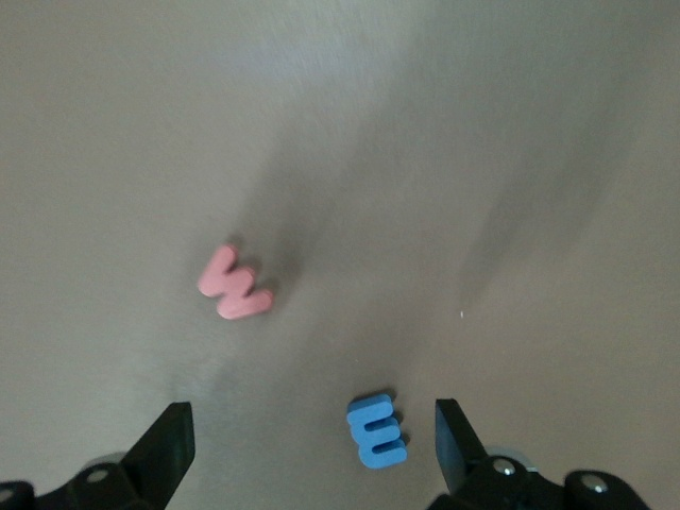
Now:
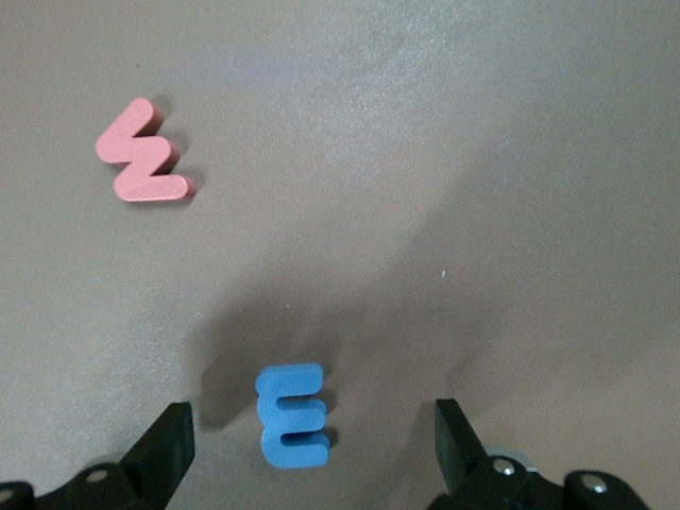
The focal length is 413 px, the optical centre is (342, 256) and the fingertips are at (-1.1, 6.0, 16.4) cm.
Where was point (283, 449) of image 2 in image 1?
[375, 456]
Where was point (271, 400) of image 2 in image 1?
[360, 426]
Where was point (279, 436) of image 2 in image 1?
[371, 448]
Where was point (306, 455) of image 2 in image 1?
[391, 456]
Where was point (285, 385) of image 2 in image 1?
[368, 415]
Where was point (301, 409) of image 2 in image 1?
[381, 428]
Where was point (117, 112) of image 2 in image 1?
[207, 259]
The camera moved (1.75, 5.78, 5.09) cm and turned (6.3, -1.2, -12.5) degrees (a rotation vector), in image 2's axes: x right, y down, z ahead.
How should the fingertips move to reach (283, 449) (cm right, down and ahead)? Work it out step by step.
In image 1: (375, 456)
Lens distortion: small
Without the rotation = (375, 456) rotated by (-6.3, 1.2, 12.5) degrees = (334, 519)
Shift in y = 519 − 449 = 70 px
Pixels from centre = 519 − 256 = 263 px
Depth = (focal length × move down − pixels from centre × move ahead) ÷ shift = (413 × 5.78 − 263 × 5.09) ÷ 70 = (2387.14 − 1338.67) ÷ 70 = 1048.47 ÷ 70 = 15.0 cm
Right of the camera = (x − centre x) × depth ÷ focal length = (283 − 342) × 15.0 ÷ 413 = -2.1 cm
Down from the camera = (y − centre y) × depth ÷ focal length = (449 − 256) × 15.0 ÷ 413 = 7.0 cm
From the fingertips = (right, down, depth) − fingertips = (-2.1, 7.0, 15.0) − (-1.1, 6.0, 16.4) = (-1.0, 1.0, -1.4) cm
Between the fingers? yes
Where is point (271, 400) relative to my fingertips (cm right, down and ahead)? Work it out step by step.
In image 1: (360, 426)
Lens distortion: small
Without the rotation = (360, 426) rotated by (-6.3, 1.2, 12.5) degrees = (325, 482)
Shift in y = 482 − 400 = 82 px
Pixels from centre = 482 − 256 = 226 px
Depth = (focal length × move down − pixels from centre × move ahead) ÷ shift = (413 × 5.78 − 226 × 5.09) ÷ 82 = (2387.14 − 1150.34) ÷ 82 = 1236.8 ÷ 82 = 15.1 cm
Right of the camera = (x − centre x) × depth ÷ focal length = (271 − 342) × 15.1 ÷ 413 = -2.6 cm
Down from the camera = (y − centre y) × depth ÷ focal length = (400 − 256) × 15.1 ÷ 413 = 5.3 cm
From the fingertips = (right, down, depth) − fingertips = (-2.6, 5.3, 15.1) − (-1.1, 6.0, 16.4) = (-1.5, -0.7, -1.3) cm
Between the fingers? yes
